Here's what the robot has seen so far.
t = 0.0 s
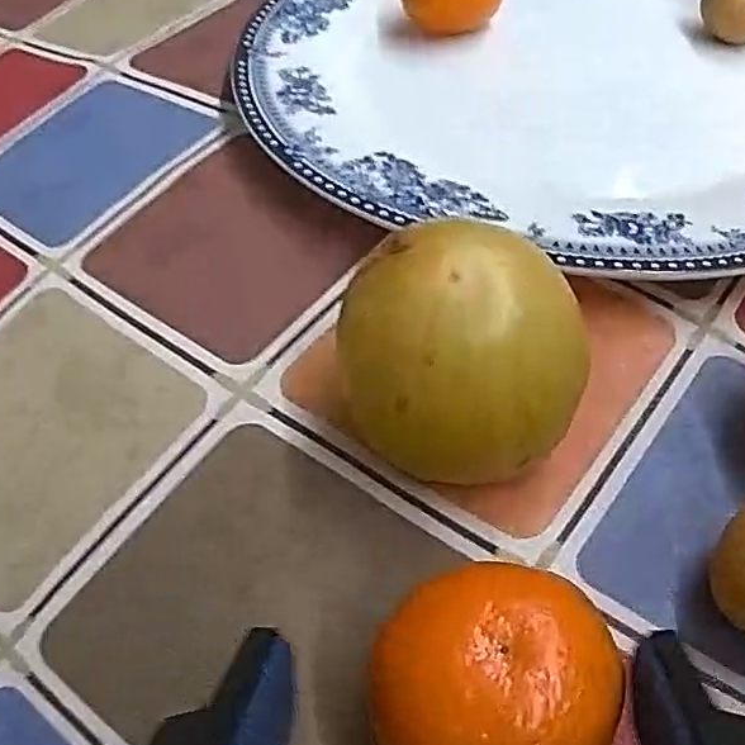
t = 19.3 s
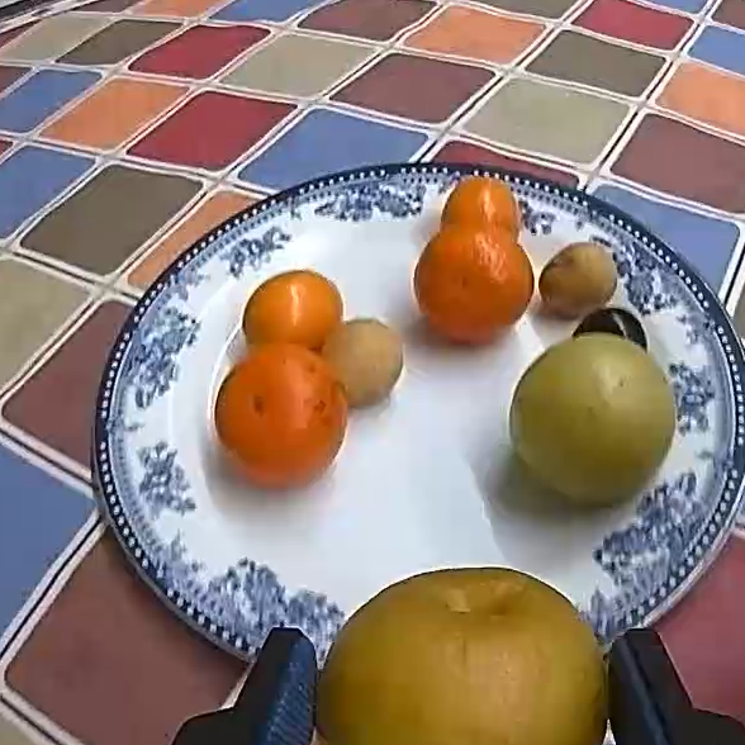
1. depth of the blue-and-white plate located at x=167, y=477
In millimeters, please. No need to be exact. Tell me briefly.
The camera is 229 mm from the blue-and-white plate located at x=167, y=477.
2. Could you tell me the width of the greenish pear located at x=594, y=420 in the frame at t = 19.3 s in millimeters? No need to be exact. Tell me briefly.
I'd estimate 45 mm.
